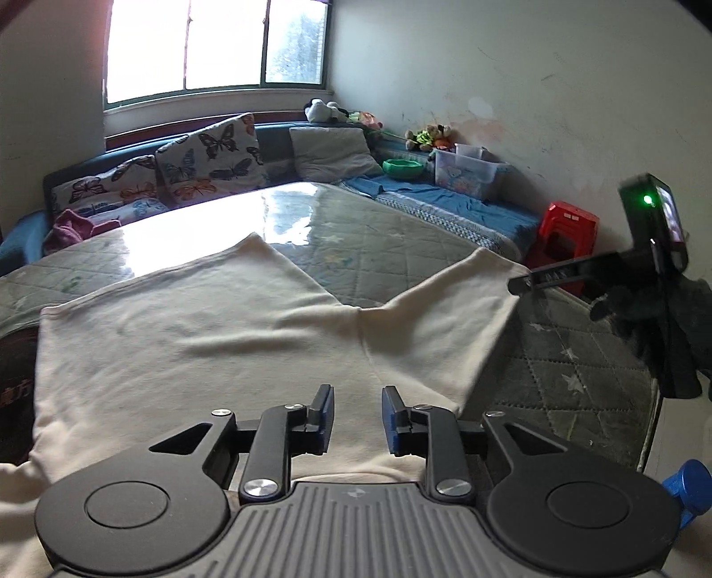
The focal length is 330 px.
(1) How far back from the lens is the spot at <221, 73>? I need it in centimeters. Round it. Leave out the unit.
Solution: 201
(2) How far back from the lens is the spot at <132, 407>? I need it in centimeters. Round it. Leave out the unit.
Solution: 18
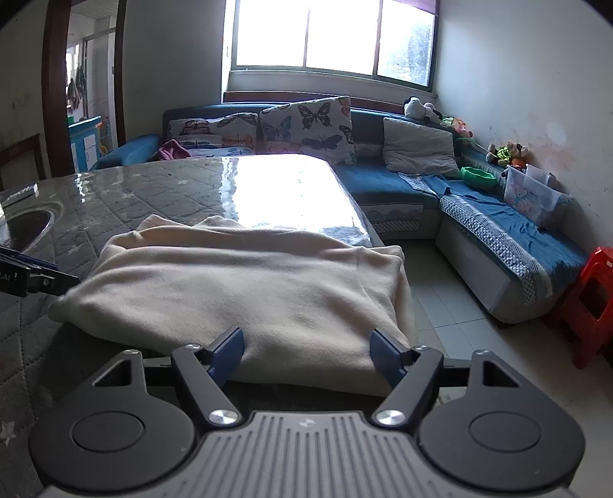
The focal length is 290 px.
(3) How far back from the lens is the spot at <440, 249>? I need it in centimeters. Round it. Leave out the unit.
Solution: 154
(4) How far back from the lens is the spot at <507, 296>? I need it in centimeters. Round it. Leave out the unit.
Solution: 102
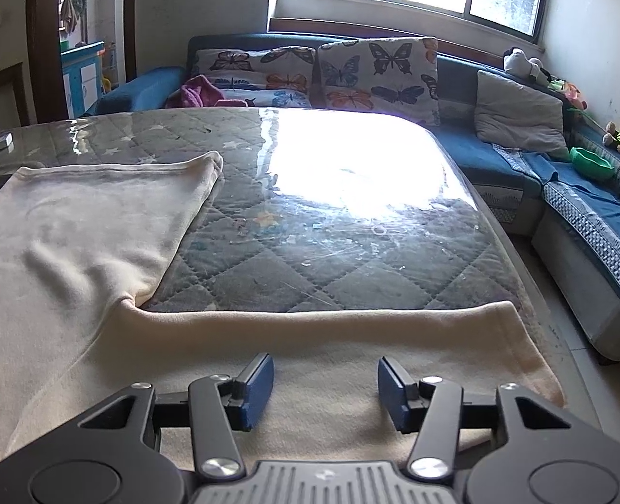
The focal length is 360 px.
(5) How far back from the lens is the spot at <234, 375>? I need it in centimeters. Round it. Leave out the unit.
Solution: 16
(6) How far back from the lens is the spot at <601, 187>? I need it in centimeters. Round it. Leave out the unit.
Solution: 133
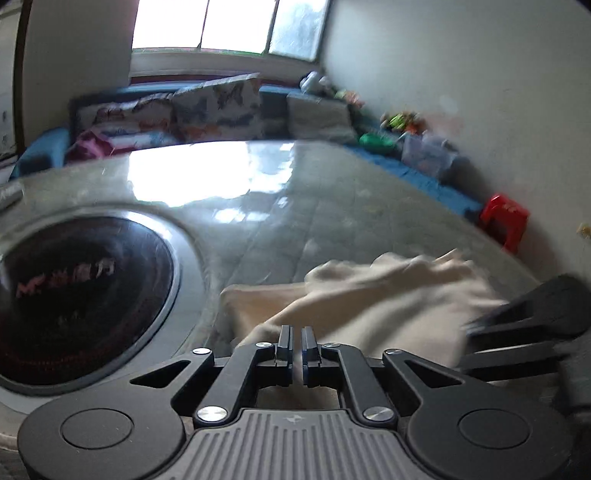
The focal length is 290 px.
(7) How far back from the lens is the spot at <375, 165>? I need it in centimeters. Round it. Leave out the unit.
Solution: 65
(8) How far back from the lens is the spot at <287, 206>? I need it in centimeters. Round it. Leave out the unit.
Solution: 37
